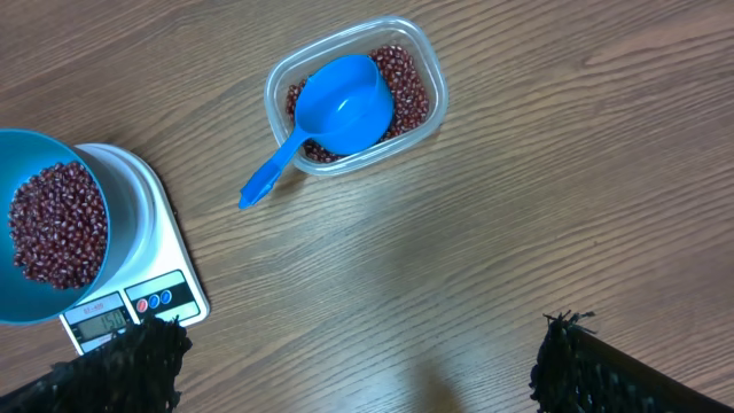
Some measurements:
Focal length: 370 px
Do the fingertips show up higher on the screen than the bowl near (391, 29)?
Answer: No.
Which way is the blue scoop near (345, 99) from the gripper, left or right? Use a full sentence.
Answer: From the hand's current position, the blue scoop near (345, 99) is to the left.
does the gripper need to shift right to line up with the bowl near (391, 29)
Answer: yes
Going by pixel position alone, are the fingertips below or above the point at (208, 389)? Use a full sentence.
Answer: In the photo, the fingertips are above the point at (208, 389).
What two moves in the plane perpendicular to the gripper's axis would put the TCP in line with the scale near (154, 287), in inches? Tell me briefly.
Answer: Shift 9.0 inches to the left and 6.9 inches down.
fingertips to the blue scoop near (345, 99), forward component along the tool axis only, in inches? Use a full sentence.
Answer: The remaining forward travel before the fingers are even with the blue scoop near (345, 99) is 11.0 inches.
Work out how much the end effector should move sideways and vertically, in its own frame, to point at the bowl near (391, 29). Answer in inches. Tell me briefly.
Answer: It's 0.9 inches to the right and 3.0 inches up.
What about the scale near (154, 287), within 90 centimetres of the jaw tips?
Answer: yes
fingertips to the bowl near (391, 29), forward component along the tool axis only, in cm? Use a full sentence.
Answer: To be level with the bowl near (391, 29), the gripper must still advance 30.4 centimetres.
